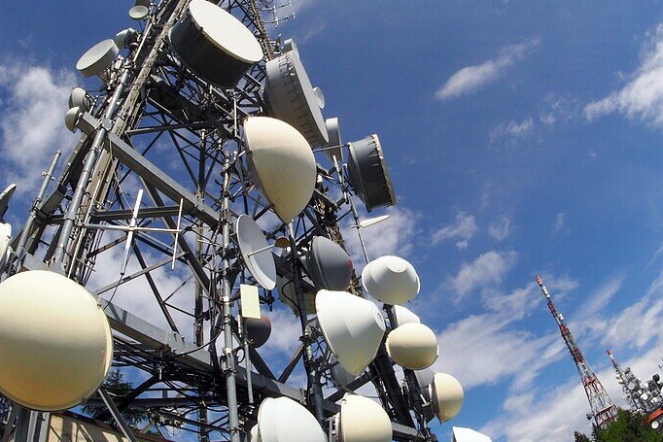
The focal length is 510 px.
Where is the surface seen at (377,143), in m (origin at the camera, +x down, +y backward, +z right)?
(-2.59, -16.40, 1.50)

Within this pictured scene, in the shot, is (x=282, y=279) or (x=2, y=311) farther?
(x=282, y=279)

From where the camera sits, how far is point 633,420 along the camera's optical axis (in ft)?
228

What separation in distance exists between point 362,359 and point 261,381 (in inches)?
83.2

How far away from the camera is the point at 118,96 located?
12512 mm

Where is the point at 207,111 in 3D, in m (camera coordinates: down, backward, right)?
(-3.28, -14.82, -3.67)

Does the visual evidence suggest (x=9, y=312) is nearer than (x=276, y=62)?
Yes

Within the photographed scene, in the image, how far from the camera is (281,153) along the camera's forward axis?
10310 millimetres

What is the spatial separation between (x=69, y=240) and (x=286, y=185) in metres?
4.18

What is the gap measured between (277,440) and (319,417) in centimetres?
292

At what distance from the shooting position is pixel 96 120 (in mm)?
11465

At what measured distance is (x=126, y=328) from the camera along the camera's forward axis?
9174mm

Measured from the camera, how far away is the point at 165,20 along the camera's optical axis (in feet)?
51.0

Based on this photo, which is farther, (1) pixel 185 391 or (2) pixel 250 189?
(2) pixel 250 189

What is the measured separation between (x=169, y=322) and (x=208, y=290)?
1.50 m

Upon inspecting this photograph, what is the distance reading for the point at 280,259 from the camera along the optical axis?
14.7 metres

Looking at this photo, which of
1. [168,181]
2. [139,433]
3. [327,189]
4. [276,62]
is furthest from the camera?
[327,189]

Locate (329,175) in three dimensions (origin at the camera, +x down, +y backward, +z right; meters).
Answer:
(-1.59, -17.04, -0.09)

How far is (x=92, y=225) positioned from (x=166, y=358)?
2945mm

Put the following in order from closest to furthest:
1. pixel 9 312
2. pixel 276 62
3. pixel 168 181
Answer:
pixel 9 312 → pixel 168 181 → pixel 276 62

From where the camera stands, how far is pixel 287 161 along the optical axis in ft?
34.1

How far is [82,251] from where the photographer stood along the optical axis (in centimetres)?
1012

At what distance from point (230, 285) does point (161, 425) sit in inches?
188
